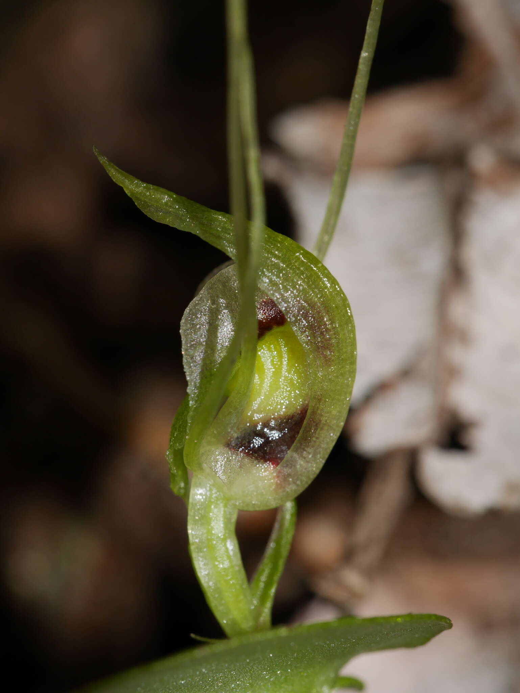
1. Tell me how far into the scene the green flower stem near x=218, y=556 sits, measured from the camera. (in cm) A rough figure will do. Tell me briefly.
The green flower stem near x=218, y=556 sits 4 cm from the camera.
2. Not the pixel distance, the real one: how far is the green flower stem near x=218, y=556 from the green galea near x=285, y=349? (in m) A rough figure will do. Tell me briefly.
From the green flower stem near x=218, y=556 to the green galea near x=285, y=349 it is 0.01 m.
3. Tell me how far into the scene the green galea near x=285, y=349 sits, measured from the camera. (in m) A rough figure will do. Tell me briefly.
Along the camera's viewing axis, the green galea near x=285, y=349 is 0.04 m out.
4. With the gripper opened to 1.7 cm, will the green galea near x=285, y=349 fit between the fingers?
Yes.
